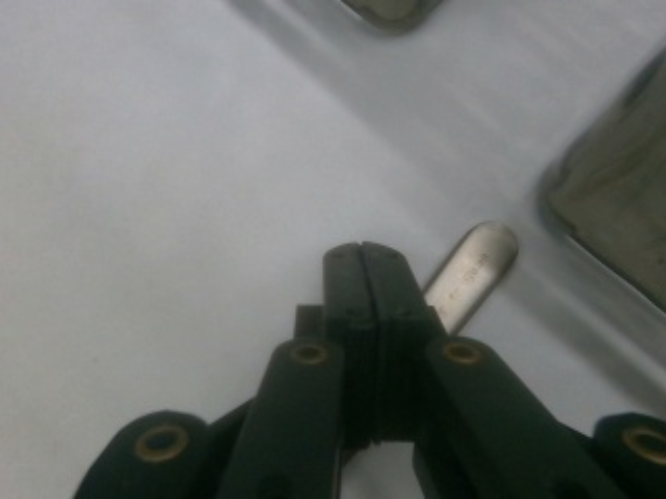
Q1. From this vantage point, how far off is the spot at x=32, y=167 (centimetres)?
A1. I'd say 12.8 cm.

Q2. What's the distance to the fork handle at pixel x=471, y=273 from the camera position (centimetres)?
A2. About 11.3 cm.

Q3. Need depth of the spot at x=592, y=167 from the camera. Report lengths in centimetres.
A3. Roughly 8.9 cm from the viewpoint.

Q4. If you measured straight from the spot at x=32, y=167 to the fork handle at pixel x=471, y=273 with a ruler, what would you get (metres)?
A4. The distance is about 0.126 m.

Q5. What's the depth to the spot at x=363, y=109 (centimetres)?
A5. Estimated at 12.4 cm.

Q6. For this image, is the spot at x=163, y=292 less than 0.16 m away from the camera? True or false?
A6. True

